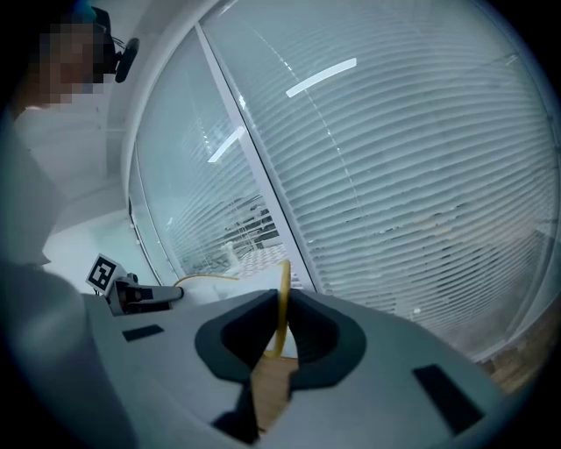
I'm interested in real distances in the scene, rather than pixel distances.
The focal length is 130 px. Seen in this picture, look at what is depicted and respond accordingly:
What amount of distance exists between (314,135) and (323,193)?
13.0 cm

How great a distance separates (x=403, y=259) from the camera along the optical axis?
0.243 m

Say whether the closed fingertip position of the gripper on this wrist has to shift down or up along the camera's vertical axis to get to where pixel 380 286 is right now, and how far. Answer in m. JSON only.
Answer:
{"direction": "down", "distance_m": 0.106}

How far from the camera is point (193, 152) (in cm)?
41.2

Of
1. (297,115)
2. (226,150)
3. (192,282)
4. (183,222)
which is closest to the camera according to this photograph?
(192,282)

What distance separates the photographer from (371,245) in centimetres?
26.9

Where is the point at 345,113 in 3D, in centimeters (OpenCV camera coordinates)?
(12.6, -23.2, 21.1)

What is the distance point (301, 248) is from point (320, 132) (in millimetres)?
274

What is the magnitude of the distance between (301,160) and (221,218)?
337 mm

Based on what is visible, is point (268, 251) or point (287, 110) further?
point (268, 251)

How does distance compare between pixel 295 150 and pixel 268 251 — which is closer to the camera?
pixel 295 150

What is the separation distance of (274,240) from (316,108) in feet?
1.151

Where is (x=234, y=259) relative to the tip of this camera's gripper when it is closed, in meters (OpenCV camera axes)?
(-0.188, 0.078, 0.378)

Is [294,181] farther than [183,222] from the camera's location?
No

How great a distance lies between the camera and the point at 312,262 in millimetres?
335

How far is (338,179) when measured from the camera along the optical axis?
262 mm

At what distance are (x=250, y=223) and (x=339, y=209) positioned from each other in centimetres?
25.8

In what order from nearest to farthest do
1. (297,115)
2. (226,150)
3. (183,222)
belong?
1. (297,115)
2. (226,150)
3. (183,222)

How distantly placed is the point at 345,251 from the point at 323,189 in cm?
15.4

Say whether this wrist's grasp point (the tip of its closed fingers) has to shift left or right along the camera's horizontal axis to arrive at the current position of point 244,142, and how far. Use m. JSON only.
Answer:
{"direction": "left", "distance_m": 0.095}

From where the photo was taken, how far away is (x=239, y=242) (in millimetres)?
443

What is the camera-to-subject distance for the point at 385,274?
27.0cm

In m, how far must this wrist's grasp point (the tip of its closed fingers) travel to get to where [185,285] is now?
0.213

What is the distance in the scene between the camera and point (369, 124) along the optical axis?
0.659 ft

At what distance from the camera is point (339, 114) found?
8.53 inches

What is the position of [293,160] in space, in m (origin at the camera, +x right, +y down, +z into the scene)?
(0.020, -0.151, 0.288)

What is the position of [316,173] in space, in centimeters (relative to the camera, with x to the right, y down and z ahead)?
(6.9, -11.5, 27.7)
